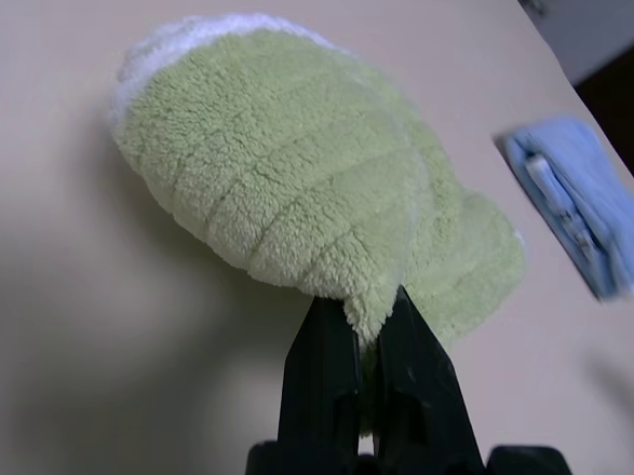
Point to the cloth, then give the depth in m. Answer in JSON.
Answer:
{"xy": [295, 186], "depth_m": 0.099}

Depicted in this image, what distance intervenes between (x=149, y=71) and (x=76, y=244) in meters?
0.068

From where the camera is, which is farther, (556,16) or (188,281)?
(556,16)

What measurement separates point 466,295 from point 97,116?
15.4cm

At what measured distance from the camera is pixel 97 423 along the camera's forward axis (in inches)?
4.94

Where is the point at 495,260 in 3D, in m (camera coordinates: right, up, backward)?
(0.058, -0.008, -0.137)

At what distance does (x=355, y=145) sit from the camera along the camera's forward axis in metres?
0.110

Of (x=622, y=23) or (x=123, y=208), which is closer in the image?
(x=123, y=208)

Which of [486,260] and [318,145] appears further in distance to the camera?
[486,260]

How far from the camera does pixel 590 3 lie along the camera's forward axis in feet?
5.106

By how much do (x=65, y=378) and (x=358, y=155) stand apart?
4.21 inches

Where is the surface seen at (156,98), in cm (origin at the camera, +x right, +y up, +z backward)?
(-4.0, 3.4, -10.4)

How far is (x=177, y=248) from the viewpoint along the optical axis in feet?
0.534

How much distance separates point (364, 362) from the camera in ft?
0.289

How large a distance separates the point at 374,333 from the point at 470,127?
1.076ft

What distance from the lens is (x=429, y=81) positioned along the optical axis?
364 millimetres

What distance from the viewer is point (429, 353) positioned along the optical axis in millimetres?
85

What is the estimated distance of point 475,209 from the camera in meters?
0.139
